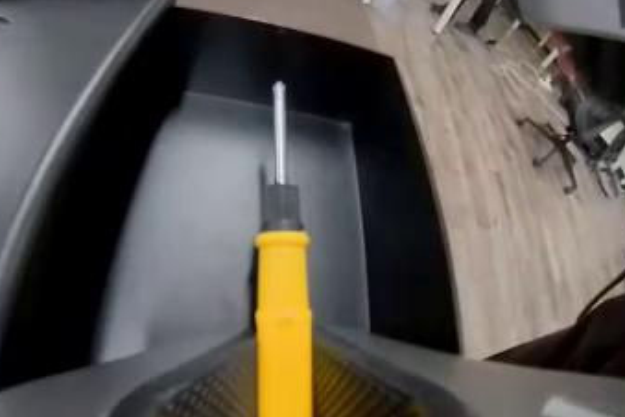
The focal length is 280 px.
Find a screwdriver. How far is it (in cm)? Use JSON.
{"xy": [281, 347], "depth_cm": 10.2}
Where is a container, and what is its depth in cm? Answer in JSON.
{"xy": [166, 237], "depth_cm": 12.2}
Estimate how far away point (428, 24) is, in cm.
218.1
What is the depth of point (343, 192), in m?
0.154
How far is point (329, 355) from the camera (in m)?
0.096
